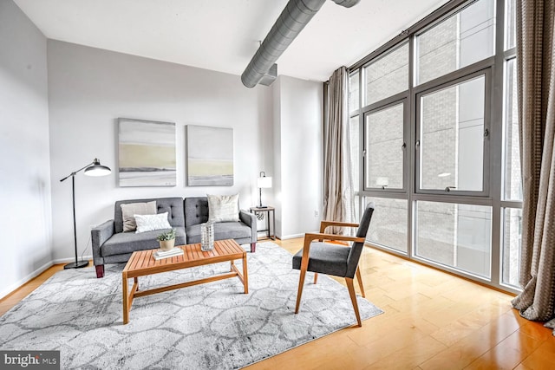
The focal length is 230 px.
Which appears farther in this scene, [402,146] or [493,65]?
[402,146]

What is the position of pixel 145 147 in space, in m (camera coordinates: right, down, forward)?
(-2.01, -0.57, 3.46)

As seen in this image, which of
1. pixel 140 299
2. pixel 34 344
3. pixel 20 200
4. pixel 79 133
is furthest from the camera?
pixel 79 133

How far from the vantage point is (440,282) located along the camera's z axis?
243 centimetres

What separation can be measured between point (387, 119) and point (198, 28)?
2859mm

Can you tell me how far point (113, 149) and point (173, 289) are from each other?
2.42m

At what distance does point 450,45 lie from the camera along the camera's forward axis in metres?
2.63

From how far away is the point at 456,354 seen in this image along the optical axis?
56.2 inches

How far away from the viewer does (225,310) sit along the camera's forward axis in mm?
1907

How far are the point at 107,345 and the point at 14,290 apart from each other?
5.69 feet

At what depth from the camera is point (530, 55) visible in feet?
5.89

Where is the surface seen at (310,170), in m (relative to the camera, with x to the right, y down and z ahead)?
(0.62, -0.28, 4.37)

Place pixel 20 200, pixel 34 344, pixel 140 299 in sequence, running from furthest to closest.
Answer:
pixel 20 200
pixel 140 299
pixel 34 344

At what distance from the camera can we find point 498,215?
2.19m

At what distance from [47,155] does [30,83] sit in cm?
87

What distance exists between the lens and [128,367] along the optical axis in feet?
4.37

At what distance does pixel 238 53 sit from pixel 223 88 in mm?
764

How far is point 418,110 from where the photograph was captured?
292 cm

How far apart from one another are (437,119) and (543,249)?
5.52 feet

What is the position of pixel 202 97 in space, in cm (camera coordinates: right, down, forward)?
(-127, -148, 386)

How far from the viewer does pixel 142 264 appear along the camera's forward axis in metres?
1.87

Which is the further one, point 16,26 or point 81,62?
point 81,62

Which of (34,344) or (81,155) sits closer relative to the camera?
(34,344)
